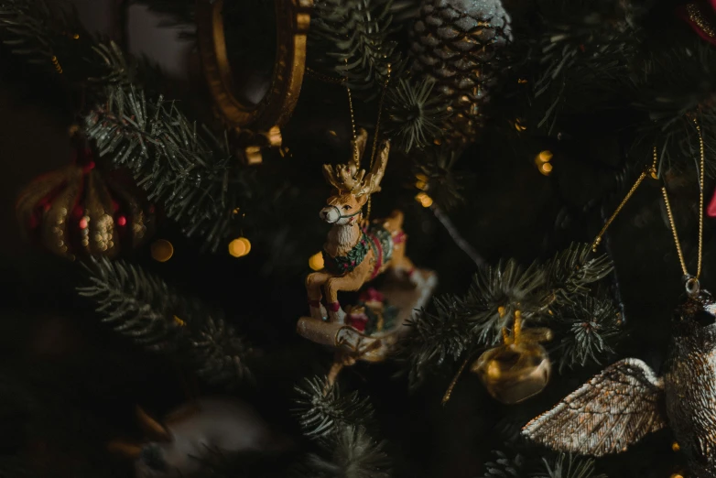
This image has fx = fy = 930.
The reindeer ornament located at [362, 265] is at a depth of 37.0 cm.
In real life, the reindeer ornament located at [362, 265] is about 9.0 cm long.
